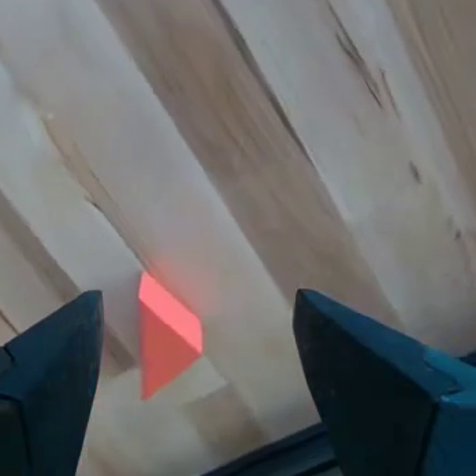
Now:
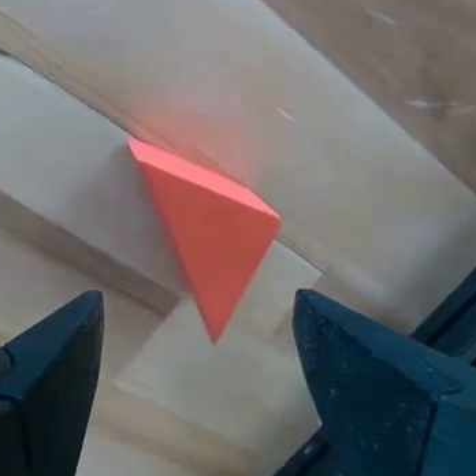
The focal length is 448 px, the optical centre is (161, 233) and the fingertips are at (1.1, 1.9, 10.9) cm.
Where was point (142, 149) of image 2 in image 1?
[146, 281]
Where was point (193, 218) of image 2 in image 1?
[155, 334]
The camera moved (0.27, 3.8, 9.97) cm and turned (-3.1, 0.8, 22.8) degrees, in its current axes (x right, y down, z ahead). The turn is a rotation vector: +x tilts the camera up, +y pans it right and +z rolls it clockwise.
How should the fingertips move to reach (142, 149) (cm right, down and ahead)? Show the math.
Match in image 1: (146, 281)
Lens distortion: small
Corrected for the turn = (146, 281) rotated by (3.1, -0.8, -22.8) degrees = (155, 261)
Shift in y = 261 - 149 = 112 px
Pixels from centre = 261 - 233 = 28 px
Depth = (focal length × move down - pixels from centre × move ahead) / shift = (448 × 3.8 - 28 × 9.97) / 112 = (1702.4 - 279.16) / 112 = 1423.24 / 112 = 12.7 cm
Right of the camera = (x - centre x) × depth / focal length = (142 - 161) × 12.7 / 448 = -0.5 cm
Down from the camera = (y - centre y) × depth / focal length = (149 - 233) × 12.7 / 448 = -2.4 cm
From the fingertips = (right, down, depth) - fingertips = (-0.5, -2.4, 12.7) - (1.1, 1.9, 10.9) = (-1.6, -4.3, 1.8) cm
Between the fingers? no
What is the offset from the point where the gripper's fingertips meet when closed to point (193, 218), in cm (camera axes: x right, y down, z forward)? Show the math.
Match in image 1: (155, 334)
Lens distortion: small
Corrected for the turn = (155, 334) rotated by (3.1, -0.8, -22.8) degrees = (183, 305)
Shift in y = 305 - 218 = 87 px
Pixels from centre = 305 - 233 = 72 px
Depth = (focal length × move down - pixels from centre × move ahead) / shift = (448 × 3.8 - 72 × 9.97) / 87 = (1702.4 - 717.84) / 87 = 984.56 / 87 = 11.3 cm
Right of the camera = (x - centre x) × depth / focal length = (193 - 161) × 11.3 / 448 = 0.8 cm
Down from the camera = (y - centre y) × depth / focal length = (218 - 233) × 11.3 / 448 = -0.4 cm
From the fingertips = (right, down, depth) - fingertips = (0.8, -0.4, 11.3) - (1.1, 1.9, 10.9) = (-0.3, -2.3, 0.4) cm
Between the fingers? no
